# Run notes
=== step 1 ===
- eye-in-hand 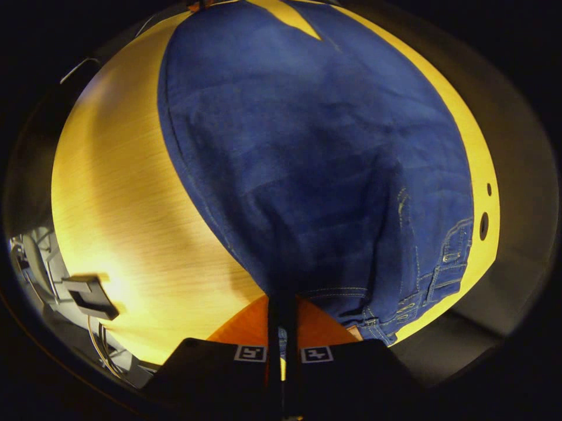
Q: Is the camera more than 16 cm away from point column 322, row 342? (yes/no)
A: No
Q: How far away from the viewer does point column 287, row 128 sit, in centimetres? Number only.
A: 12
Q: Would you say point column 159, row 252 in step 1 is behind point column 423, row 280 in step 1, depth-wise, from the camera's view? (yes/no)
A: No
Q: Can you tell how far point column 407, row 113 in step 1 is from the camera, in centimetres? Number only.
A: 13
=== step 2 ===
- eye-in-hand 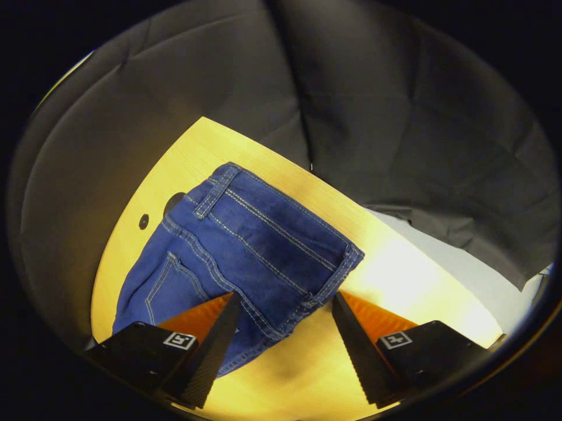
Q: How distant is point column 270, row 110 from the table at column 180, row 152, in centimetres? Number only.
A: 15
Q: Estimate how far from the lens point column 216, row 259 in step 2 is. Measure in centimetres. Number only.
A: 14
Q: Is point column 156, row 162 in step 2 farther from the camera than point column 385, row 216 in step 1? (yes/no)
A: Yes
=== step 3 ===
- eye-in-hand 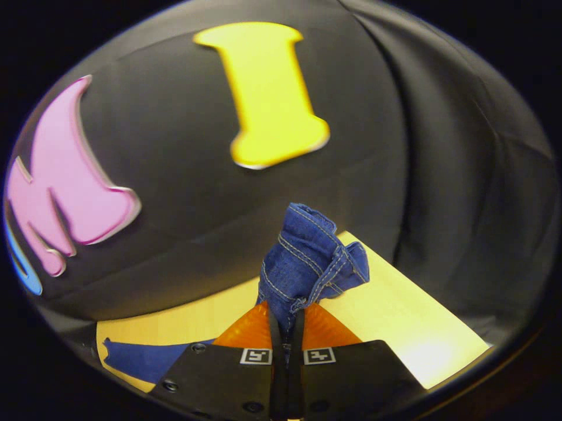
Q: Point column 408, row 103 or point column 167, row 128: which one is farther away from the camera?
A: point column 408, row 103
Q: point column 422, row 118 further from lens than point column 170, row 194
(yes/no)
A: Yes
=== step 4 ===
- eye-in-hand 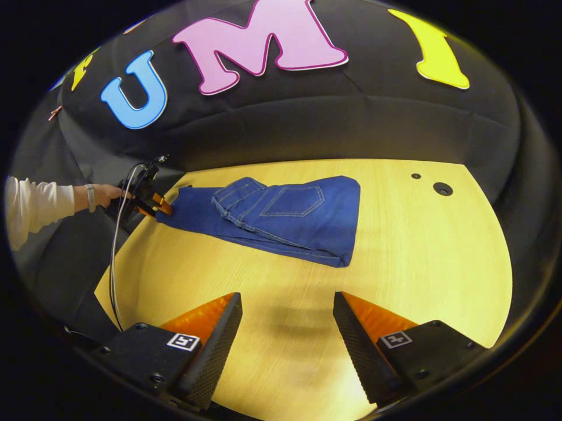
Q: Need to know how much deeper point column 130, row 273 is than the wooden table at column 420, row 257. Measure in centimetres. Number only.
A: 16
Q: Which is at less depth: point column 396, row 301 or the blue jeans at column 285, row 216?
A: point column 396, row 301
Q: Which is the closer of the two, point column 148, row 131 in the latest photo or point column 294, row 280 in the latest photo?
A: point column 294, row 280 in the latest photo
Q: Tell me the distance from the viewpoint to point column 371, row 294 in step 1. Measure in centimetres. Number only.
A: 14
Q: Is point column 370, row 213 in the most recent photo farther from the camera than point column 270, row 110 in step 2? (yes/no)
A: Yes
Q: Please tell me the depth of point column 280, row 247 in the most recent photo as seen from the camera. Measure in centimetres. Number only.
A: 36
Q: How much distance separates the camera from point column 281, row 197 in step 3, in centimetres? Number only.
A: 28
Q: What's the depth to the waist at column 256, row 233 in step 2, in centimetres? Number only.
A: 15
